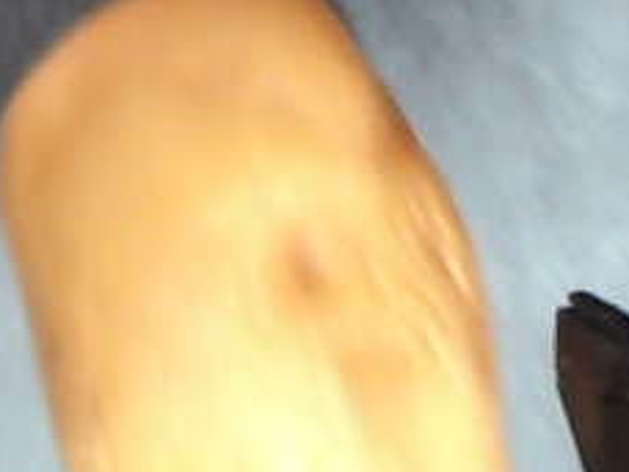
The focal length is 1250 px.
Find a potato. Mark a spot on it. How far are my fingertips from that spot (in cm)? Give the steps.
Where the fingertips would meet: pixel (138, 340), depth ≈ 13.3 cm
Potato: pixel (238, 244), depth ≈ 13.6 cm
Ahead = object depth - fingertip depth = 13.6 - 13.3 = 0.3 cm
Right of the fingertips ≈ 1.1 cm
Down from the fingertips ≈ -1.0 cm
Distance = √(ahead² + right² + down²) = √(0.3² + 1.1² + (-1.0)²) = 1.5 cm
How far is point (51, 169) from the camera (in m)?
0.144
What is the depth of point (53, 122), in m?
0.146
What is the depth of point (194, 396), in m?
0.135
